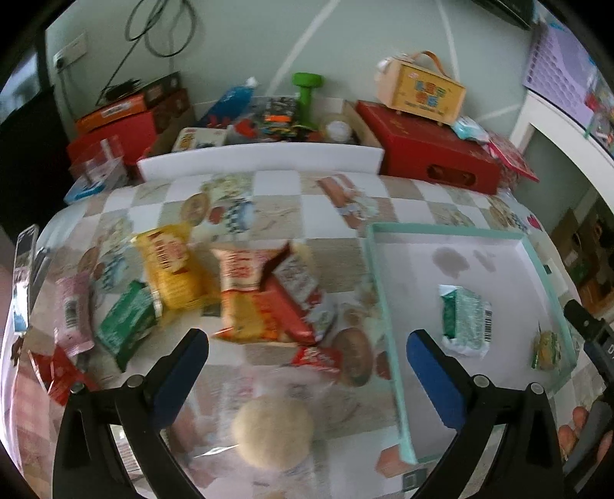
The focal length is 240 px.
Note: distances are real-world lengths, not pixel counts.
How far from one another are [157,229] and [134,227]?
4.13 inches

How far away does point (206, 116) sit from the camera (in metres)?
0.453

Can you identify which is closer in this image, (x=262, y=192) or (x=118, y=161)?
(x=262, y=192)

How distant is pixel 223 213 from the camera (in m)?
0.263

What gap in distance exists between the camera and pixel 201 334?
0.102 m

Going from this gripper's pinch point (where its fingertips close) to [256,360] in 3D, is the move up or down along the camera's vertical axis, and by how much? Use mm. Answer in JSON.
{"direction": "down", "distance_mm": 44}

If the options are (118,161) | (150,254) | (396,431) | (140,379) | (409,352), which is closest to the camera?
(140,379)

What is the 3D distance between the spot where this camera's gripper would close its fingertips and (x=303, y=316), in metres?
0.035

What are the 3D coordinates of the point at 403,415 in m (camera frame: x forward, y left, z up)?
(0.133, -0.070, -0.109)

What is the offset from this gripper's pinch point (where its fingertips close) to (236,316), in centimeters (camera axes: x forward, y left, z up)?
(3.6, 5.1, -0.4)

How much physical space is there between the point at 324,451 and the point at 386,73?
67.8 cm

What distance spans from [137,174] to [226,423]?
1.764 ft

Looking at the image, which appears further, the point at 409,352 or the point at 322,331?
the point at 322,331

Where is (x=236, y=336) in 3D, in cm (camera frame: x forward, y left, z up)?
(16.3, 5.1, -5.4)

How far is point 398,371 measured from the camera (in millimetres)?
154

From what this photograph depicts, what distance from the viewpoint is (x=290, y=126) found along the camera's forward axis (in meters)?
0.455

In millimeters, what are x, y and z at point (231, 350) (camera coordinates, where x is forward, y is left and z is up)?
(183, 62, -72)

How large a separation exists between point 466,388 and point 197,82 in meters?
0.711

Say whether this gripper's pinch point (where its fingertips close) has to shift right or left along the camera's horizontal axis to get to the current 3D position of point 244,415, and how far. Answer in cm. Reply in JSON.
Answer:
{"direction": "left", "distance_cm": 3.9}

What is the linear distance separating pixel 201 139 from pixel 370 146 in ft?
1.062

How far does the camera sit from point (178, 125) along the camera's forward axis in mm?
415

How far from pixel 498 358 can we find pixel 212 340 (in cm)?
29.1

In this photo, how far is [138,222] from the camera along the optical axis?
9.84 inches

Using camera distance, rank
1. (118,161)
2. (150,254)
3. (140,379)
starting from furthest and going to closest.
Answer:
(118,161) → (150,254) → (140,379)

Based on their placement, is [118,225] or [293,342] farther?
[118,225]

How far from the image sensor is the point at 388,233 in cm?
24.8

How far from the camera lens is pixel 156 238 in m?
0.182
